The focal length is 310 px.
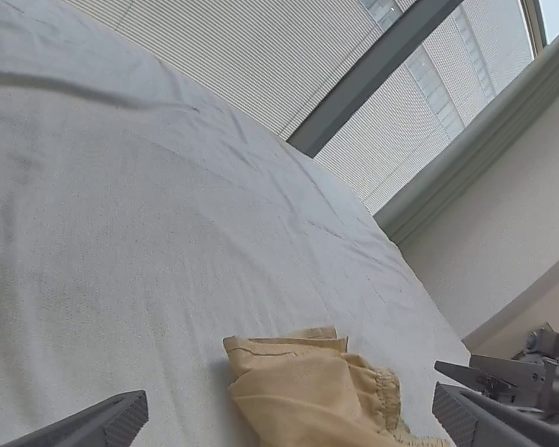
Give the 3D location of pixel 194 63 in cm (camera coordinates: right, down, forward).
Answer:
(-33.0, -62.6, 110.7)

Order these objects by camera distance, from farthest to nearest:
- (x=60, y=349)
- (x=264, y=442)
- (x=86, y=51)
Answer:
(x=86, y=51), (x=264, y=442), (x=60, y=349)

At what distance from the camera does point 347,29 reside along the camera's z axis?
1240 mm

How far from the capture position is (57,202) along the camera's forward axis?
0.802 ft

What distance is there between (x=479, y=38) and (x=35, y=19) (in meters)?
1.926

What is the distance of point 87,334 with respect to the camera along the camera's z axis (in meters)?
0.187

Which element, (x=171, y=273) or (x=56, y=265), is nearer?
(x=56, y=265)

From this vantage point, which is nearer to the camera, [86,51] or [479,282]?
[86,51]

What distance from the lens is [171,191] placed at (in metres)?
0.394

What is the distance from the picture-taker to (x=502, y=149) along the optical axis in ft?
5.615

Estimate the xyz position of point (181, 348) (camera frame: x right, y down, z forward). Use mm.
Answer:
(-81, 103, 236)

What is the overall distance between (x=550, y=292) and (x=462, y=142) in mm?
1409

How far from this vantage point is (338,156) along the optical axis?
1.590 m

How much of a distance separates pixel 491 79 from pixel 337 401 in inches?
82.48

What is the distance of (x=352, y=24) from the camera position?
1.227 metres

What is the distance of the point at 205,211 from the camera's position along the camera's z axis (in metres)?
0.418

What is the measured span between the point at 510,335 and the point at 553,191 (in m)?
1.142

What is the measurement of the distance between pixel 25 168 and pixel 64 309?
0.154m

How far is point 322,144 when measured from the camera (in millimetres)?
1440

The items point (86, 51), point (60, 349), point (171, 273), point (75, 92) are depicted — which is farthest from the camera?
point (86, 51)

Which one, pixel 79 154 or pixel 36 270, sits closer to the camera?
pixel 36 270

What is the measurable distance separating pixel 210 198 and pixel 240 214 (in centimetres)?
5.5

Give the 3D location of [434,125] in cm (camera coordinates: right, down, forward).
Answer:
(90.7, -58.3, 165.5)
